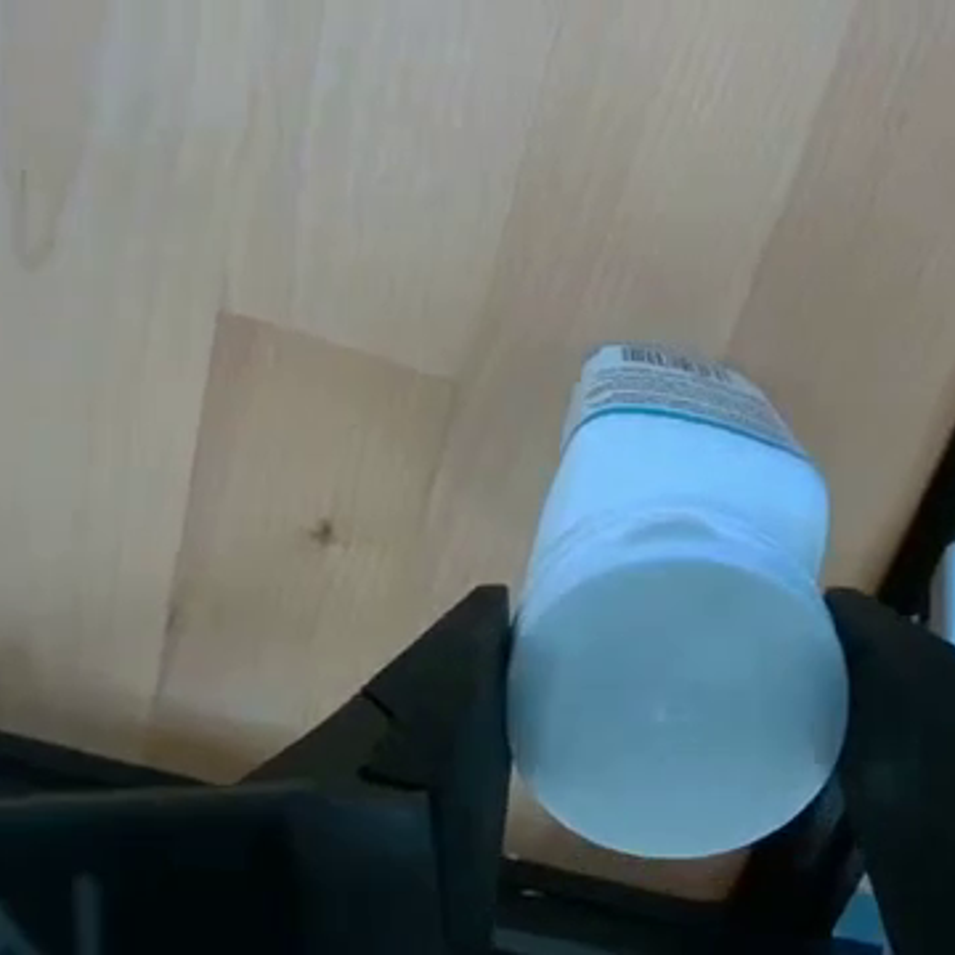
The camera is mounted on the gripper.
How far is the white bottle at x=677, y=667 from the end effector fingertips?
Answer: The gap from the gripper tips to the white bottle at x=677, y=667 is around 0.9 in.
